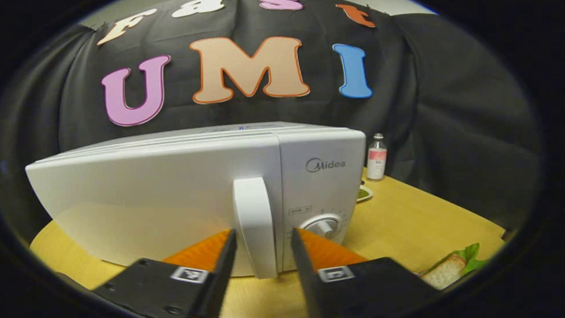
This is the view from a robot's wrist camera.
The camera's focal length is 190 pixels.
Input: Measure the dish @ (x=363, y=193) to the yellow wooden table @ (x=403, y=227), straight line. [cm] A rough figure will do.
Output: 17 centimetres
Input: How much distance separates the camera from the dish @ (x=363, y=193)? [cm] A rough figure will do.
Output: 46 centimetres
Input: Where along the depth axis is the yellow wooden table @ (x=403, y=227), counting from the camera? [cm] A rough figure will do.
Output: 30 centimetres
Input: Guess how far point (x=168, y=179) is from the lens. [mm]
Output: 114 millimetres
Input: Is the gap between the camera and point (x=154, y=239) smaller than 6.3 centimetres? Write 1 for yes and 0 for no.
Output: 0
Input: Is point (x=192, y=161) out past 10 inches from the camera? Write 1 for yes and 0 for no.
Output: 0
